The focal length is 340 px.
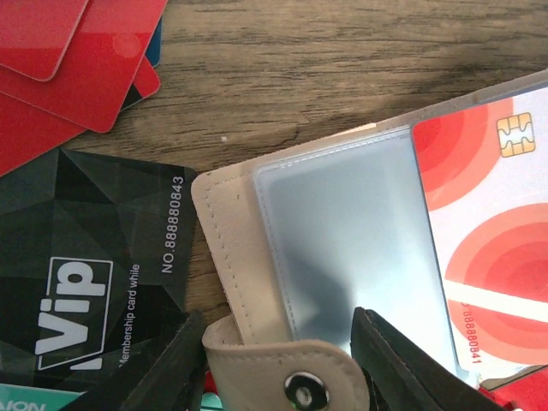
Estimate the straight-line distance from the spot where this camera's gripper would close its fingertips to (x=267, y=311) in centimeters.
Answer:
0.6

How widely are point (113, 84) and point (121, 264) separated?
4.7 centimetres

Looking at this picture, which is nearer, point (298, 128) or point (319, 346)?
point (319, 346)

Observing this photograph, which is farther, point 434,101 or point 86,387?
point 434,101

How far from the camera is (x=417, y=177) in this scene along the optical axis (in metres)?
0.104

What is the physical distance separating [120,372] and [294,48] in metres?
0.094

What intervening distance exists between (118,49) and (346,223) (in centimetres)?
7.7

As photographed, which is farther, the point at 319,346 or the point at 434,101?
the point at 434,101

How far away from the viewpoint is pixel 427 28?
0.370ft

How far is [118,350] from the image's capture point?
0.091 m

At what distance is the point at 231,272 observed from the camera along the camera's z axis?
0.094m

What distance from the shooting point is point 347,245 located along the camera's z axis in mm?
99

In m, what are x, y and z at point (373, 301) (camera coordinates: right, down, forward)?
(0.029, 0.028, 0.102)

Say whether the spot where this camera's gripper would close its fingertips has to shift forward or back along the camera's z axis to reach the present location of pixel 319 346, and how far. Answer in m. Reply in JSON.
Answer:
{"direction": "back", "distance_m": 0.022}

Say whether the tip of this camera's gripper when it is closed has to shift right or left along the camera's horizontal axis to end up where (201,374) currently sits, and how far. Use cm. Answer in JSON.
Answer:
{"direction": "left", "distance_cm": 2.1}

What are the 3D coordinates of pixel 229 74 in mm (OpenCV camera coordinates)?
(-14, -38, 96)

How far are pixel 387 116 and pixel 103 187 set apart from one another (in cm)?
8.9

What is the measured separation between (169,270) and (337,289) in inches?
1.93

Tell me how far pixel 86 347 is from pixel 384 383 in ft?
0.250

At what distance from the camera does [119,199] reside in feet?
0.293

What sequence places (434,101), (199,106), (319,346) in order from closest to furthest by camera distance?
(319,346)
(199,106)
(434,101)

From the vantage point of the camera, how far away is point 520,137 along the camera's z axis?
0.310ft

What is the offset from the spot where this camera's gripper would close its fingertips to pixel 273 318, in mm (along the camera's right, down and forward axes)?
(-2, -3, 1)

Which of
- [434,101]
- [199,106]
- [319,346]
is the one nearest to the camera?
[319,346]

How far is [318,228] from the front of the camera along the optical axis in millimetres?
97

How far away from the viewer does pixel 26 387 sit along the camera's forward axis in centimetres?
8.6

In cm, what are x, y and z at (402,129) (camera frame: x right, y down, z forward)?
(3.8, -2.4, 10.1)
